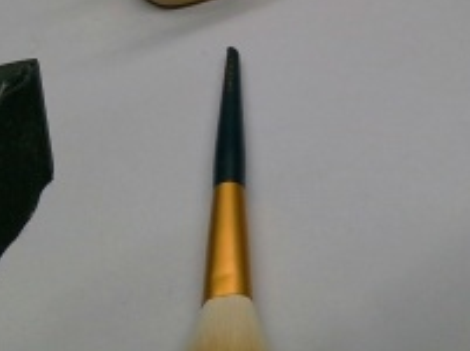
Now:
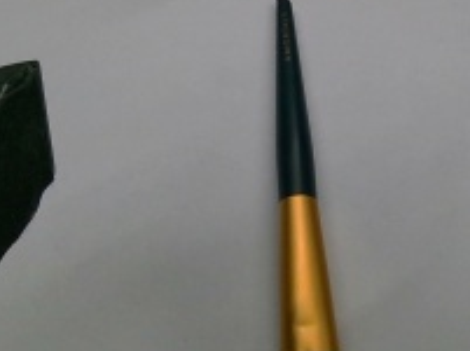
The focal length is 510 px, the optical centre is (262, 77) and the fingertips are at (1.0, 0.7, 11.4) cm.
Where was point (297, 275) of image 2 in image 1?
[221, 239]
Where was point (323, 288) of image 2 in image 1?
[243, 248]
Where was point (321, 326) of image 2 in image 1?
[238, 274]
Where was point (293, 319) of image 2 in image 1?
[214, 270]
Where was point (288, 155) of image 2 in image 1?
[223, 152]
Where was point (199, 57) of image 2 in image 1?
[160, 96]
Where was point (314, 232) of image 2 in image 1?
[239, 209]
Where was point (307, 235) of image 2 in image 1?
[233, 211]
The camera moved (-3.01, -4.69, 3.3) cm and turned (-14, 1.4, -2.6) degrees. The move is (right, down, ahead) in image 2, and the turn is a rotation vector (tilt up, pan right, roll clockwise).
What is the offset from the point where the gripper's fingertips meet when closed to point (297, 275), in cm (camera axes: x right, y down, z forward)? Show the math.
Match in image 1: (221, 239)
Lens distortion: small
Corrected for the turn = (221, 239) rotated by (14, -1.4, 2.6) degrees = (206, 107)
Disparity in y = 107 - 275 = -168 px
Pixels from centre = 107 - 77 = 30 px
Depth = (focal length * move down - pixels from centre * move ahead) / disparity = (510 * (-4.69) - 30 * 3.3) / (-168) = (-2391.9 - 99) / (-168) = -2490.9 / (-168) = 14.8 cm
Right of the camera = (x - centre x) * depth / focal length = (297 - 262) * 14.8 / 510 = 1.0 cm
Down from the camera = (y - centre y) * depth / focal length = (275 - 77) * 14.8 / 510 = 5.7 cm
Offset = (right, down, depth) - fingertips = (1.0, 5.7, 14.8) - (1.0, 0.7, 11.4) = (0.0, 5.0, 3.4) cm
If I closed now, would that point be between the fingertips? no
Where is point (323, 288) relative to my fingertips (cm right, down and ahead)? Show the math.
Match in image 1: (243, 248)
Lens distortion: small
Corrected for the turn = (243, 248) rotated by (14, -1.4, 2.6) degrees = (227, 116)
Disparity in y = 116 - 288 = -172 px
Pixels from centre = 116 - 77 = 39 px
Depth = (focal length * move down - pixels from centre * move ahead) / disparity = (510 * (-4.69) - 39 * 3.3) / (-172) = (-2391.9 - 128.7) / (-172) = -2520.6 / (-172) = 14.7 cm
Right of the camera = (x - centre x) * depth / focal length = (323 - 262) * 14.7 / 510 = 1.8 cm
Down from the camera = (y - centre y) * depth / focal length = (288 - 77) * 14.7 / 510 = 6.1 cm
Offset = (right, down, depth) - fingertips = (1.8, 6.1, 14.7) - (1.0, 0.7, 11.4) = (0.8, 5.4, 3.3) cm
If I closed now, would that point be between the fingertips? no
